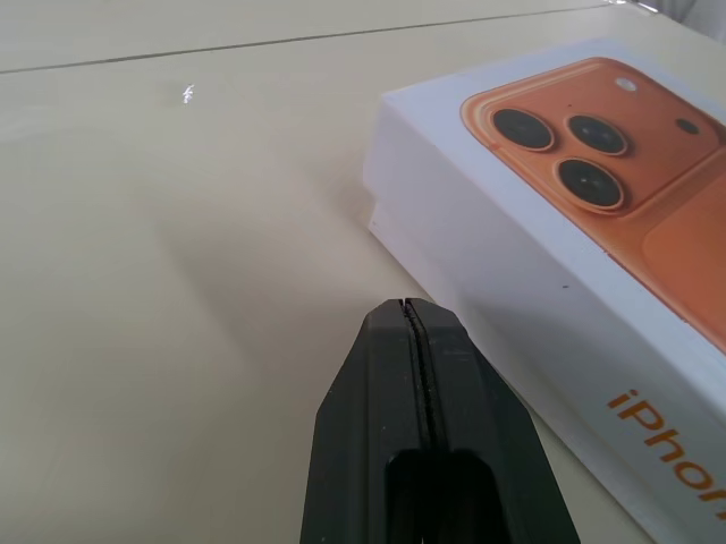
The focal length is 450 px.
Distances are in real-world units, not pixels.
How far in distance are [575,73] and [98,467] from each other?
5.98 inches

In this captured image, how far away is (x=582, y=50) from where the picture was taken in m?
0.14

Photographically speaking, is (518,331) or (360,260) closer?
(518,331)

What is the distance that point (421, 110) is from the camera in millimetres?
102

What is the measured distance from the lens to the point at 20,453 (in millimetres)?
76

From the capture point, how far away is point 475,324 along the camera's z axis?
0.356ft

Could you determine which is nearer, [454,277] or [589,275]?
[589,275]

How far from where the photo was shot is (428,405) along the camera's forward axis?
62mm

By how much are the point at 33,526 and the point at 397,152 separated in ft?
0.32

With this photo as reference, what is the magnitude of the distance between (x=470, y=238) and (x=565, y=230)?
0.02m

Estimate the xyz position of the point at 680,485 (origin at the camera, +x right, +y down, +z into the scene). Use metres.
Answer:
(0.058, 0.039, 0.081)

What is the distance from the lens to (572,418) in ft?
0.32

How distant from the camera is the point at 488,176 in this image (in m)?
0.09

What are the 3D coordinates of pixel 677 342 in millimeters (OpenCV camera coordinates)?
(53, 12, 75)

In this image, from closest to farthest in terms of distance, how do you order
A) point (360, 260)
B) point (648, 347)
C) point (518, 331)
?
point (648, 347), point (518, 331), point (360, 260)

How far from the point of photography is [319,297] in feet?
0.37

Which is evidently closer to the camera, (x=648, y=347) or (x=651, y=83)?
(x=648, y=347)

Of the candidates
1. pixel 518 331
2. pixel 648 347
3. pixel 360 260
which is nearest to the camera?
pixel 648 347

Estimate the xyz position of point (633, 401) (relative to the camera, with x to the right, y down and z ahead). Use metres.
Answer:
(0.049, 0.023, 0.081)

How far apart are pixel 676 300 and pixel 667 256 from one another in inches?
0.45

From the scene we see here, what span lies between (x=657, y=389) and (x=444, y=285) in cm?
5.0

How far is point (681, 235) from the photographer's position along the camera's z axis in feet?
0.30
